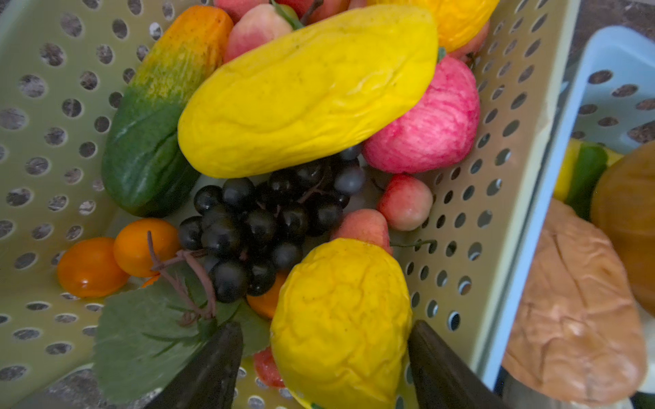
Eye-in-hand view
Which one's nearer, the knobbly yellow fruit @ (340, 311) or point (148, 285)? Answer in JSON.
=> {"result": "knobbly yellow fruit @ (340, 311)"}
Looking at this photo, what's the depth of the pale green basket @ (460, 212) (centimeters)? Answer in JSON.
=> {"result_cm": 12.1}
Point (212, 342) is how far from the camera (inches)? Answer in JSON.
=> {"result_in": 3.1}
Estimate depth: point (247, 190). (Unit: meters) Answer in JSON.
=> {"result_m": 0.126}
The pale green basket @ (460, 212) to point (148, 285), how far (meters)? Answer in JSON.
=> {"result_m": 0.168}
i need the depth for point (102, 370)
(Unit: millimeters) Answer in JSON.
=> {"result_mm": 85}
